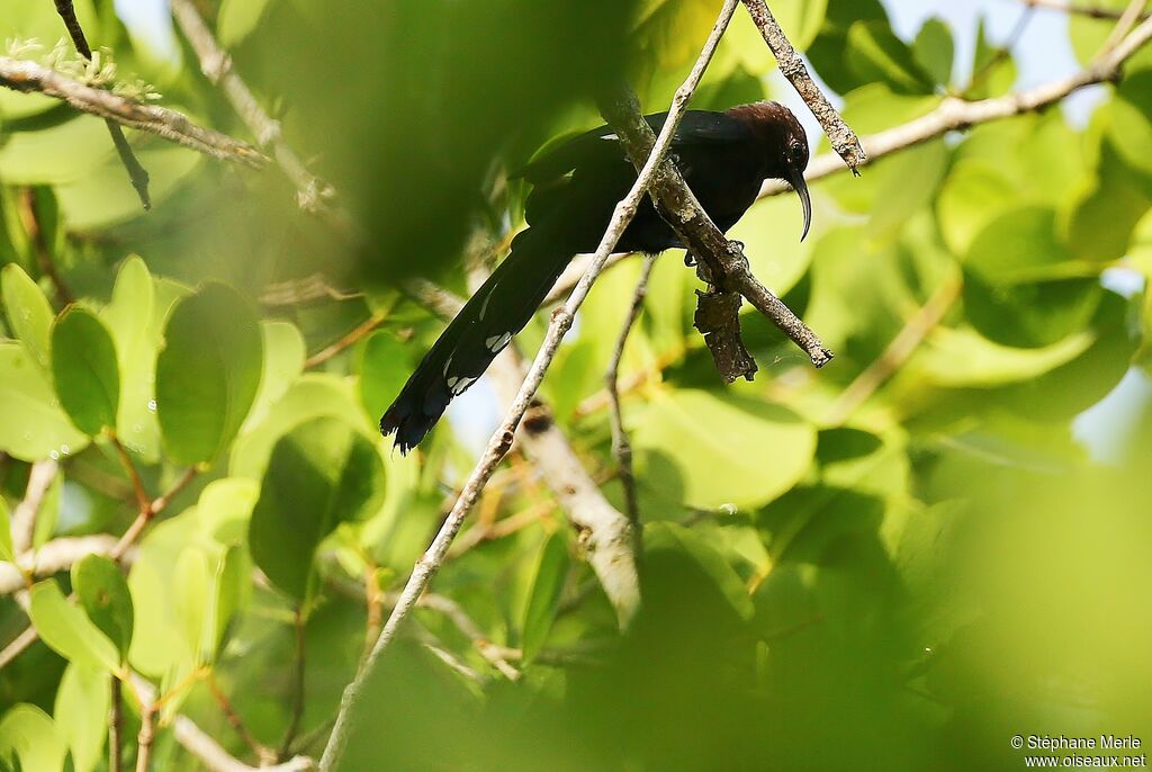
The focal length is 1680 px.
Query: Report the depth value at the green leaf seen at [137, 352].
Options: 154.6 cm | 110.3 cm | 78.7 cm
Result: 78.7 cm
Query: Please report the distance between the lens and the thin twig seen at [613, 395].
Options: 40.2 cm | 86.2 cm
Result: 86.2 cm
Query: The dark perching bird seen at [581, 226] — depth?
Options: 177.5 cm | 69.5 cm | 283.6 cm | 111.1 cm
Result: 69.5 cm
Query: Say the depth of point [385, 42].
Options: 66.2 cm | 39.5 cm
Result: 39.5 cm
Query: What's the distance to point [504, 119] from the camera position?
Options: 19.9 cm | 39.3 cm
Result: 39.3 cm
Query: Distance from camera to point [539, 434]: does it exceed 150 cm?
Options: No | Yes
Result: No
